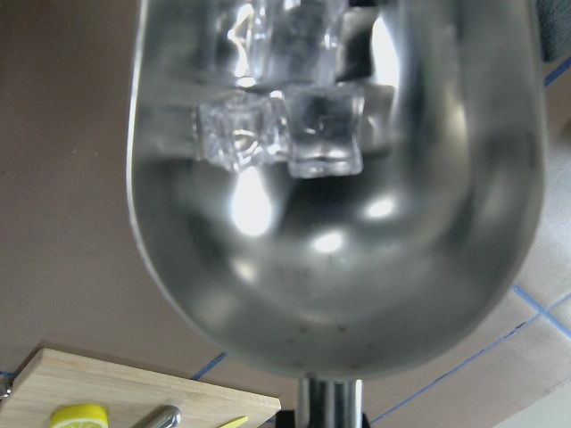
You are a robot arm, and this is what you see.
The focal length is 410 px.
Q: Please tell me whether the spot at pixel (341, 399) or the spot at pixel (6, 176) is farther from the camera.
A: The spot at pixel (6, 176).
Q: Where along the depth axis is the spot at pixel (365, 399), counting from the camera?
A: Roughly 66.9 cm.
Q: So how far away from us is the spot at pixel (33, 354) in this picture?
A: Roughly 40.4 cm.
Q: Hey, which is nearer the camera, the spot at pixel (202, 374) or the spot at pixel (550, 346)?
A: The spot at pixel (202, 374).
Q: the depth at the spot at pixel (541, 219)?
A: Roughly 47.3 cm.
Q: Tell me the distance between the spot at pixel (365, 399) and the spot at pixel (550, 346).
A: Roughly 35.4 cm.
